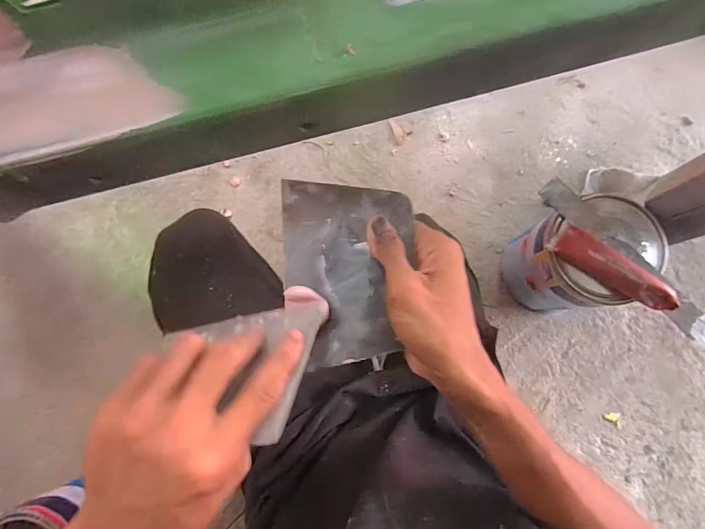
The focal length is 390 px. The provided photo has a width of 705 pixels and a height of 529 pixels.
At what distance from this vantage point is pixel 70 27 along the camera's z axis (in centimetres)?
22.2

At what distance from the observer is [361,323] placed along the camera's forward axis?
0.281 m

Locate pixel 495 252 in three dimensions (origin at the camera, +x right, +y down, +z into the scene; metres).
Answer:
(0.288, -0.024, 0.781)

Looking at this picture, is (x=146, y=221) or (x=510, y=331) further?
(x=146, y=221)

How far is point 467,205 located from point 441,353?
61.5 centimetres

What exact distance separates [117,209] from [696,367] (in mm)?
1227

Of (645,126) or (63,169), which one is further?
(645,126)

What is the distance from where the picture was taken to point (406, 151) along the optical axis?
0.819 meters

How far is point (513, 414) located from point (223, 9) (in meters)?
0.312

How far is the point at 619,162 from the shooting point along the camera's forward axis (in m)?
0.817

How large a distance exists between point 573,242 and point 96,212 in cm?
90.9

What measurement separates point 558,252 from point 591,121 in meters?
0.451

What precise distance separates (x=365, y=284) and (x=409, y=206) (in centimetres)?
6.7

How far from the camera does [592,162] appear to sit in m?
0.797

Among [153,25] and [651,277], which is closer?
[153,25]

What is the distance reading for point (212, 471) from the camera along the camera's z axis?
19.3 cm

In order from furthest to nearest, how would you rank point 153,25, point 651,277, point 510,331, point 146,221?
point 146,221
point 510,331
point 651,277
point 153,25

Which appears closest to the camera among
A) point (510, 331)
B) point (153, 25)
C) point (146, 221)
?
point (153, 25)

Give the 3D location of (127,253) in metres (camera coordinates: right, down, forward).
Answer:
(-0.476, -0.023, 0.823)

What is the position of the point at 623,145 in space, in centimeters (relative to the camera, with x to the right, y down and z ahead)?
(57.2, -25.2, 82.0)

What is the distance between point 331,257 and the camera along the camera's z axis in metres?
0.290

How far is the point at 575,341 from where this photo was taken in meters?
0.756

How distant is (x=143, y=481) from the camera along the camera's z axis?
195 mm
